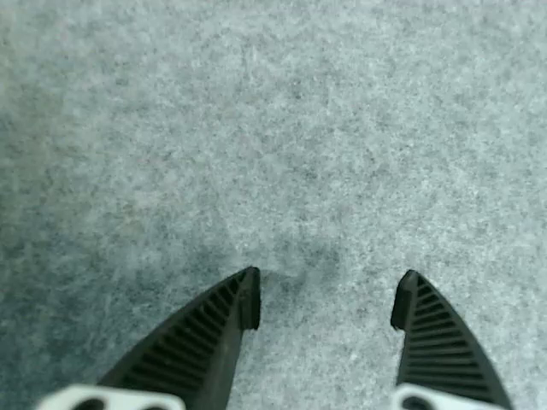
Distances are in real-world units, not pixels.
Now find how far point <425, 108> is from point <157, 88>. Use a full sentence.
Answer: Point <425, 108> lies at a distance from point <157, 88> of about 4.4 inches.
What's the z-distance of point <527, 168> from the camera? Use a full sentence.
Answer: Along the camera's viewing axis, point <527, 168> is 6.8 inches out.
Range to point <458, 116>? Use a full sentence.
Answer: The photo places point <458, 116> at a depth of 6.8 inches.
